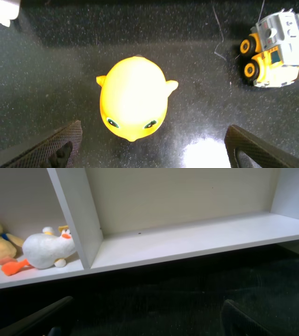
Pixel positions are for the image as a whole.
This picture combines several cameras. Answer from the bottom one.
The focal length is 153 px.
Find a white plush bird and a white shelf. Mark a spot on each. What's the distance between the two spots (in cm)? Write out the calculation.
White plush bird: pixel (46, 249), depth ≈ 29.6 cm
White shelf: pixel (187, 242), depth ≈ 34.7 cm
Gap in the image plane ≈ 28.6 cm
Depth gap = 34.7 − 29.6 = 5.1 cm
Distance = √(gap in the image plane² + depth gap²) = √(28.6² + 5.1²) = 29.1 cm
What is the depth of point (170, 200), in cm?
42.9
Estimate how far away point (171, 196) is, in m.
0.425
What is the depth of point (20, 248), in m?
0.393
